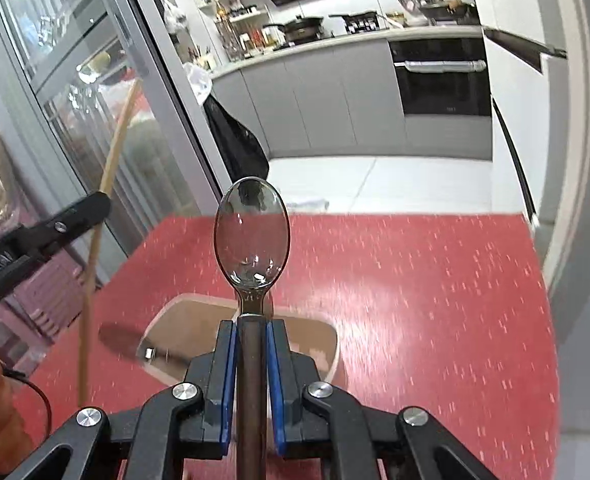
Give me the range from the camera to the spot at x=445, y=387.
[A] 0.261 m
[B] 0.141 m
[C] 0.076 m
[A] 0.261 m
Given the spot at x=17, y=219 and the spot at x=490, y=183, return the one closer to the camera.
[A] the spot at x=17, y=219
[B] the spot at x=490, y=183
[A] the spot at x=17, y=219
For the log: distance between the spot at x=17, y=219 and the spot at x=41, y=51?
[A] 1.750 m
[B] 0.838 m
[B] 0.838 m
What depth would a depth sensor at the camera report for the spot at x=282, y=414?
[A] 0.052 m
[B] 0.073 m
[B] 0.073 m
If I'm looking through this camera, how far away is the spot at x=261, y=233?
[A] 0.290 m
[B] 0.144 m
[B] 0.144 m
Kindly provide the distance between the spot at x=137, y=279 and the spot at x=490, y=183.
[A] 2.986 m
[B] 1.685 m
[B] 1.685 m
What distance is the spot at x=137, y=279 from the camera at?
[A] 0.839 m
[B] 0.551 m
[B] 0.551 m
